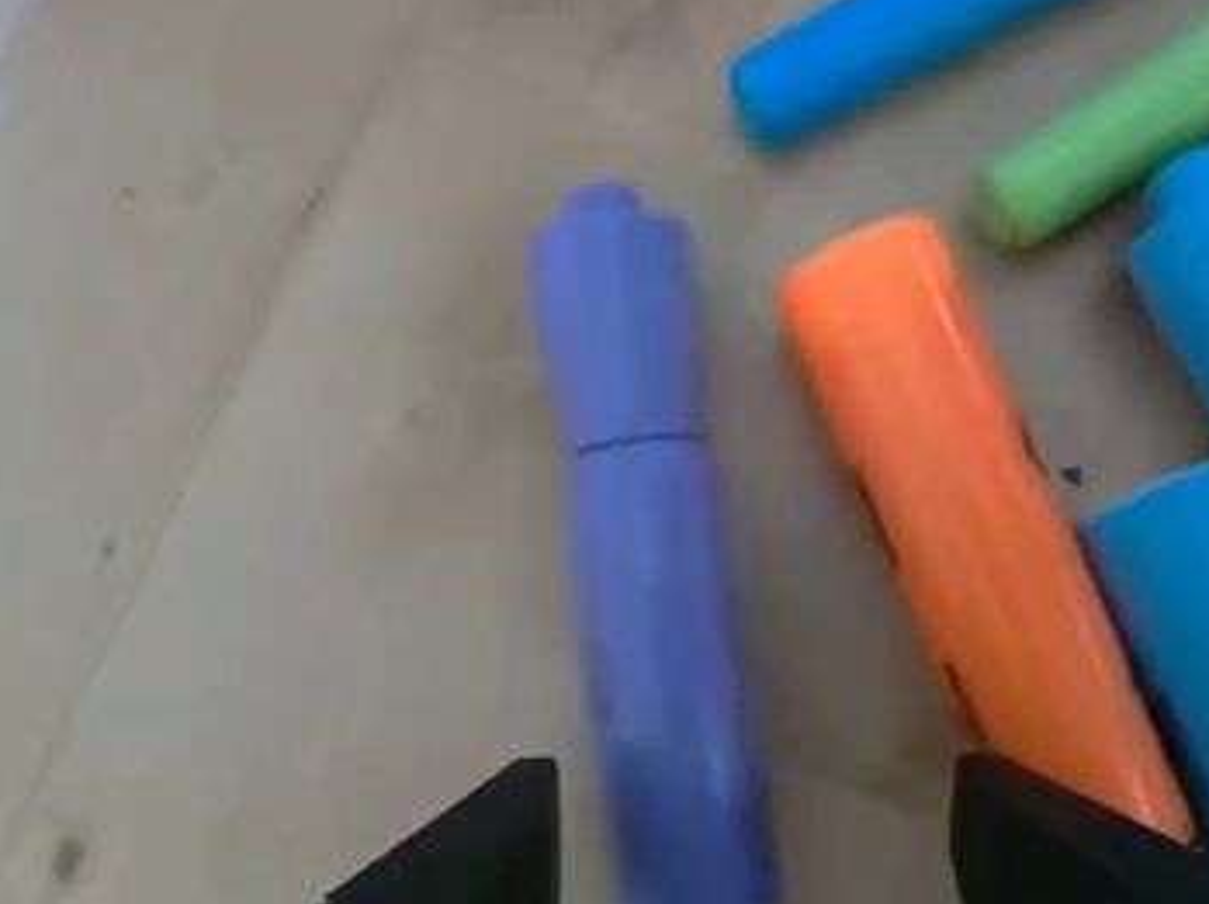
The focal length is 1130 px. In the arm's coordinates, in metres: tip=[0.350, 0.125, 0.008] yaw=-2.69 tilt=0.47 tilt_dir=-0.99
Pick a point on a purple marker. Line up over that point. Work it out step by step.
Purple marker: at (670, 763)
Where the gripper would land: (746, 793)
Offset right in the image ≈ -0.008 m
Offset up in the image ≈ 0.003 m
Image right, in the arm's axes = (cos(yaw), sin(yaw)) = (cos(-2.69), sin(-2.69)) = (-0.900, -0.436)
Image up, in the arm's axes = (-sin(yaw), cos(yaw)) = (0.436, -0.900)
Move = offset right * image right + offset up * image up = -0.008 * (-0.900, -0.436) + 0.003 * (0.436, -0.900) = (0.009, 0.001) m
New position = tip + move = (0.350, 0.125) + (0.009, 0.001) = (0.359, 0.126) m
Distance to move = sqrt(0.009^2 + 0.001^2) = 0.009 m
Lined up to begin with (within 0.02 m)? 0.009 < 0.02, so yes
